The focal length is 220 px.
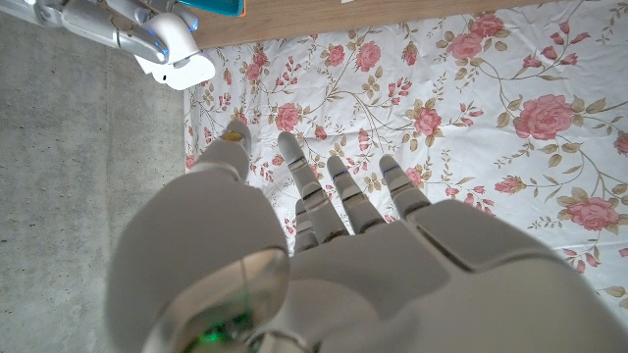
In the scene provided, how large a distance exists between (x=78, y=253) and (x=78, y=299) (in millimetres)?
147

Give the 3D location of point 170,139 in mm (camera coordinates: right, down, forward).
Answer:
(-606, -166, 948)

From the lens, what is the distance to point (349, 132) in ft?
1.980

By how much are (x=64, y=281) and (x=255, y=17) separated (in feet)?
3.088

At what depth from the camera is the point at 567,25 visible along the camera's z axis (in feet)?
1.336

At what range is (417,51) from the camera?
51.0 centimetres

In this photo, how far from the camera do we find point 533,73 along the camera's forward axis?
1.408 ft

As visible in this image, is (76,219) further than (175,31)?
Yes

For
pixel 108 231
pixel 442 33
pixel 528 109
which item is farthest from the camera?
pixel 108 231

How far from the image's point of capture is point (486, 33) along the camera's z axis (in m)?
0.457

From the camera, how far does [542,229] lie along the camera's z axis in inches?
17.21

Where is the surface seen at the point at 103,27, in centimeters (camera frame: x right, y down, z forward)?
(-14.8, -10.1, 15.7)

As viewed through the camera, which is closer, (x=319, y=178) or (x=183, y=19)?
(x=183, y=19)

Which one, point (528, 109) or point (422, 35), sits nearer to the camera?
point (528, 109)

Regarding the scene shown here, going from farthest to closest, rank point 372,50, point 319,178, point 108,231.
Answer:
1. point 108,231
2. point 319,178
3. point 372,50

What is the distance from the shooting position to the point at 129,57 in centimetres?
78.7

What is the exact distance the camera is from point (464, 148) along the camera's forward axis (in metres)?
0.487

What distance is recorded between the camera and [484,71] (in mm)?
461

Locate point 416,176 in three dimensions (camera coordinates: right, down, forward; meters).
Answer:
(0.261, -0.010, 0.531)

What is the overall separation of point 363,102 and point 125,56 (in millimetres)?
854

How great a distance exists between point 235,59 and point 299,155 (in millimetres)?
747

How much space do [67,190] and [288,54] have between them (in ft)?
2.581

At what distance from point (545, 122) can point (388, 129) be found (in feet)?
0.955
